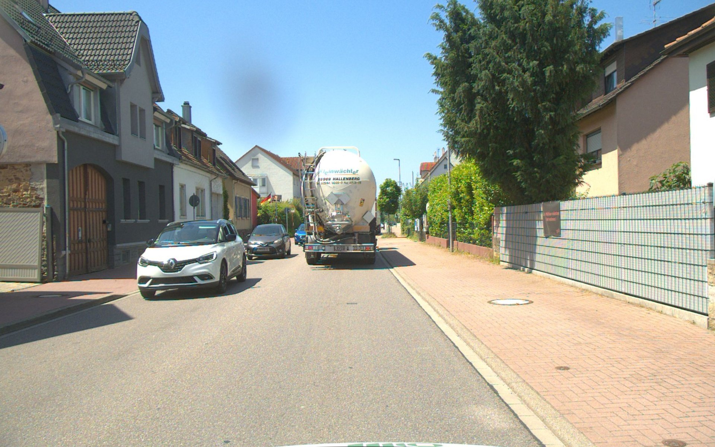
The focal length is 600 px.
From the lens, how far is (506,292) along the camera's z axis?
11792mm

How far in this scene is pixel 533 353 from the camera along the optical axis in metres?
6.70

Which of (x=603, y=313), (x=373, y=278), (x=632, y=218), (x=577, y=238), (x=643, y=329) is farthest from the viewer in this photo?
(x=373, y=278)

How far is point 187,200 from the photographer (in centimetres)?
3203

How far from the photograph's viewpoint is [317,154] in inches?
774

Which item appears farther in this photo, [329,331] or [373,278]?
[373,278]

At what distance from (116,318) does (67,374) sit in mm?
4072

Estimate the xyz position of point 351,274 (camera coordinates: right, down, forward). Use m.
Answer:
(-0.34, 1.53, 17.58)

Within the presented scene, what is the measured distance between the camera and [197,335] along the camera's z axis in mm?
8157

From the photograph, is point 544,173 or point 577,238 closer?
point 577,238

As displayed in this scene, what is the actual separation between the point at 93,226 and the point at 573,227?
620 inches

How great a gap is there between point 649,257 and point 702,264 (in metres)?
1.39

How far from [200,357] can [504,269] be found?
11.5 m

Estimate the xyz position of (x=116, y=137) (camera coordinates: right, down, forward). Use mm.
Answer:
(-8994, -2872, 21921)

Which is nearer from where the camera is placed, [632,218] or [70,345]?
[70,345]

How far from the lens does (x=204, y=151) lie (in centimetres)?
3905

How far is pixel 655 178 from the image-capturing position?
61.9 feet

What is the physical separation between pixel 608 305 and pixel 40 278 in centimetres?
1512

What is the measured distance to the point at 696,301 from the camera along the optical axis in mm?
8274

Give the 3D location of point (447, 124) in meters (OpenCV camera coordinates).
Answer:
(2.32, -2.51, 16.67)

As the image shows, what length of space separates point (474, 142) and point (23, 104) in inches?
512

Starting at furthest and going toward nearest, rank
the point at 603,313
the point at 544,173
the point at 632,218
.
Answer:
the point at 544,173, the point at 632,218, the point at 603,313

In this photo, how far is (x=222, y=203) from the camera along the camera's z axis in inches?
1634
